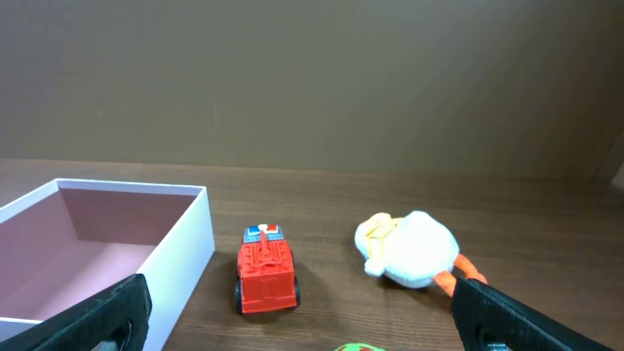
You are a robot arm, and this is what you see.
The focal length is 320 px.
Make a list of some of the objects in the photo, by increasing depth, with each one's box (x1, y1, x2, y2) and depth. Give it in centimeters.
- red toy truck: [235, 224, 300, 314]; 27.8 cm
- white plush toy: [355, 211, 487, 295]; 31.6 cm
- white box: [0, 178, 214, 350]; 38.4 cm

